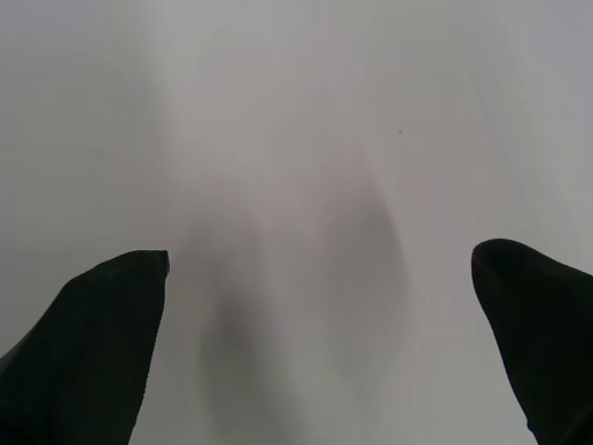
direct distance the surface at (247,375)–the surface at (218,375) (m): 0.007
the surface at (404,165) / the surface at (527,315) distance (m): 0.077
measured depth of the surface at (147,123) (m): 0.121
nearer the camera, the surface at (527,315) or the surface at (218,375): surface at (527,315)
